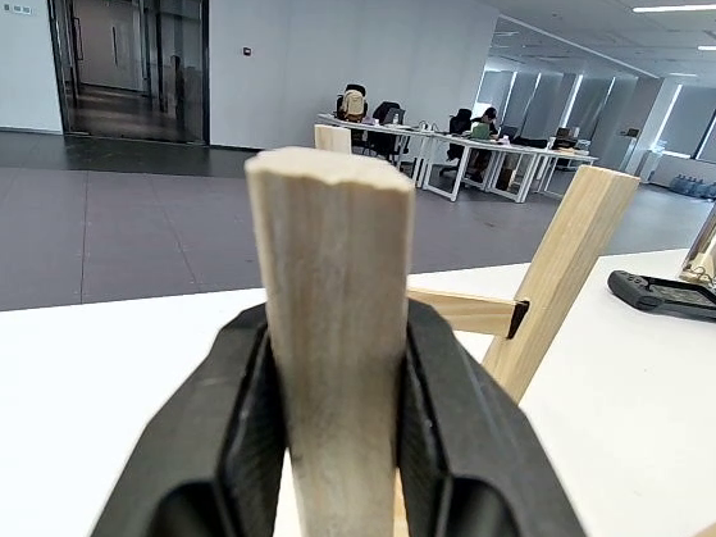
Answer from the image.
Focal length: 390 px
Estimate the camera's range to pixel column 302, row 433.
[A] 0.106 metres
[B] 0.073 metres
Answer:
[B]
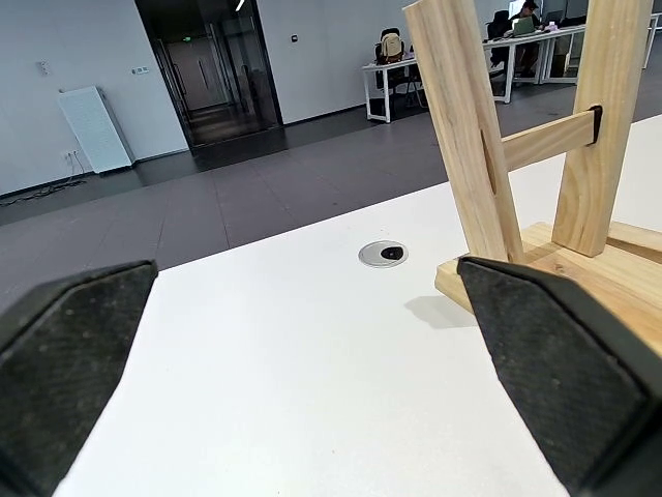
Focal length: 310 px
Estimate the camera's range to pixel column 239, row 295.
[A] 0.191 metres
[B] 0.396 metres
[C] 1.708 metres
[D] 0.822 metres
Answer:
[B]
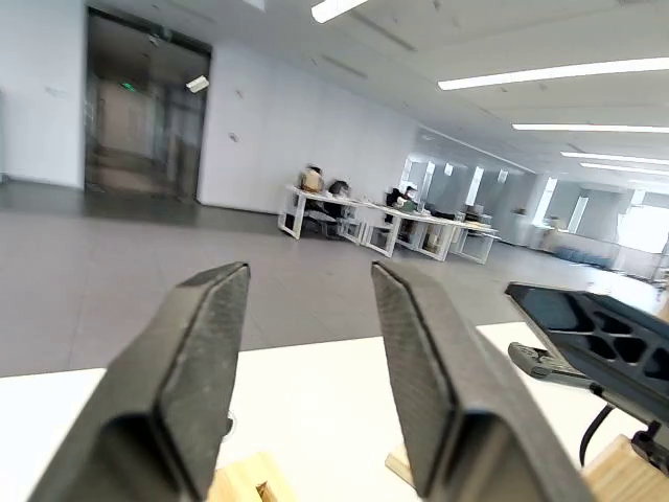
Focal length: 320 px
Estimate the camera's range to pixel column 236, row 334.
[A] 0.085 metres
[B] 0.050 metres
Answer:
[A]
